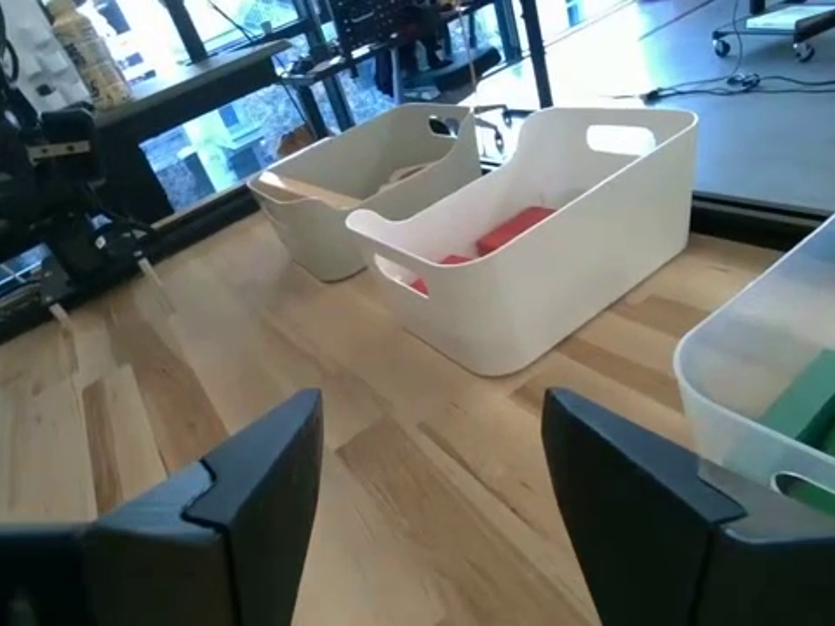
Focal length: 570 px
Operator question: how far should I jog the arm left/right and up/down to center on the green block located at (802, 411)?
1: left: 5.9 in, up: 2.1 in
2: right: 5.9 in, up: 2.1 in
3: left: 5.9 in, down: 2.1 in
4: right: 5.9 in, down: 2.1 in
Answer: 4
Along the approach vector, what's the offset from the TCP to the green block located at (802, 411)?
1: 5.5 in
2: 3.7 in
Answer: 2
